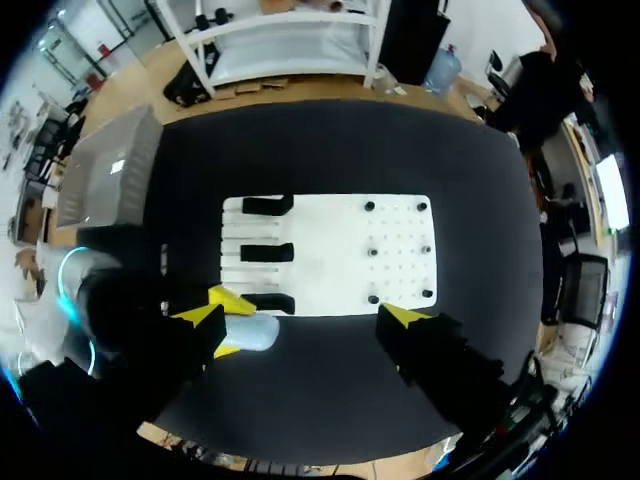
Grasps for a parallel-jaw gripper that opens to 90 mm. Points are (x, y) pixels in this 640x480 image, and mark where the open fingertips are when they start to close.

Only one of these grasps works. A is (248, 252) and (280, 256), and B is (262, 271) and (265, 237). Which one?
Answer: B

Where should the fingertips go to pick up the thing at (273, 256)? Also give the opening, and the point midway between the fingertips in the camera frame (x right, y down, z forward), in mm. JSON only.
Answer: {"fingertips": [[270, 237], [270, 270]], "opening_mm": 42, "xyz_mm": [-47, 26, 262]}

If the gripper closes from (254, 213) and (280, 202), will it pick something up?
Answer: No

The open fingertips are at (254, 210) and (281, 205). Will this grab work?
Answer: No

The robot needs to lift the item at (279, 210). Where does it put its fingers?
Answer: [[265, 221], [268, 194]]

